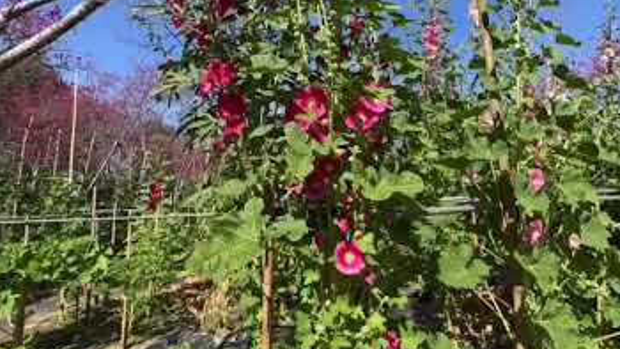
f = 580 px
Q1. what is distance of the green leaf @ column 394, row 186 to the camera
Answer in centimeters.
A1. 104.3 centimeters.

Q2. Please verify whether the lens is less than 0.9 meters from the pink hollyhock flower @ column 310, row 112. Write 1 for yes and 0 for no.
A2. 0

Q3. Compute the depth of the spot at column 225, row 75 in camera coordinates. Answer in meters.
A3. 1.223 meters.

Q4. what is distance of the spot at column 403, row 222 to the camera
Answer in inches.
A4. 45.8 inches.

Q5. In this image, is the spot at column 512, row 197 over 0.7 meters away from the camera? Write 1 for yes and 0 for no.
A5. 1

